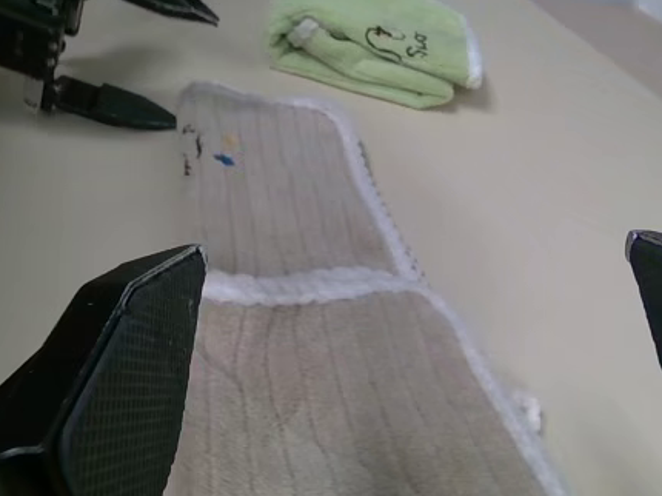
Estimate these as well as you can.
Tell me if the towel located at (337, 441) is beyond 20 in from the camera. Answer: No
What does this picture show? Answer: A robot gripper's view of a beige striped cloth with white edging and a folded green cloth on a pale surface, with another black gripper at the upper left.
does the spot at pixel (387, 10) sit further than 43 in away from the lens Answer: No
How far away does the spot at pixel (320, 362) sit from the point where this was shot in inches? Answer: 9.9
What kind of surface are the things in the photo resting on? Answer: A plain, pale cream tabletop
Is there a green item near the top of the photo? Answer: Yes, a folded light green cloth
